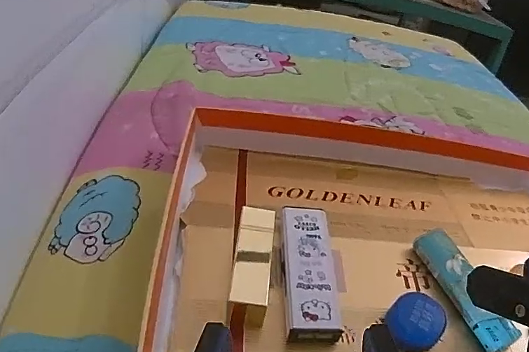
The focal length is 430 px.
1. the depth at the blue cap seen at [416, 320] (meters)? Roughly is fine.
0.20 m or so.
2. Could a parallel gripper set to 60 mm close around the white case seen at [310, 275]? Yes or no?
yes
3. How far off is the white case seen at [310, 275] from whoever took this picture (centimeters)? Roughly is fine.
Somewhere near 21 cm.
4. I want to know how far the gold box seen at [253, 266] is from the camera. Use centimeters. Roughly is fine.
Roughly 20 cm from the viewpoint.
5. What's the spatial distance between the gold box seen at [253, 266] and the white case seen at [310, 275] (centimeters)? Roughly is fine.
Estimated: 3 cm.
